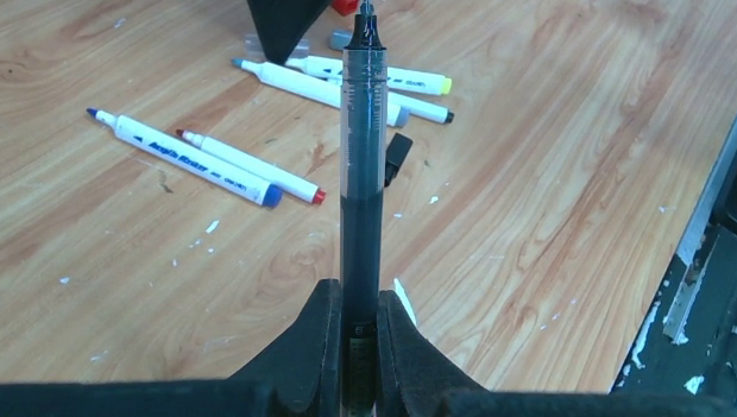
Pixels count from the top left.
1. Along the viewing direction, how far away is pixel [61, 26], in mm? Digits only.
301
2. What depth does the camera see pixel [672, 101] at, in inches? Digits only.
16.2
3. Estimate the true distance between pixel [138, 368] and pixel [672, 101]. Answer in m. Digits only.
0.420
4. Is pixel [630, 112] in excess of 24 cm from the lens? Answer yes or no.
yes
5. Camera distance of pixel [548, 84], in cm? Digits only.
38.3
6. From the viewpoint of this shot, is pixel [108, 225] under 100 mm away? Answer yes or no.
no
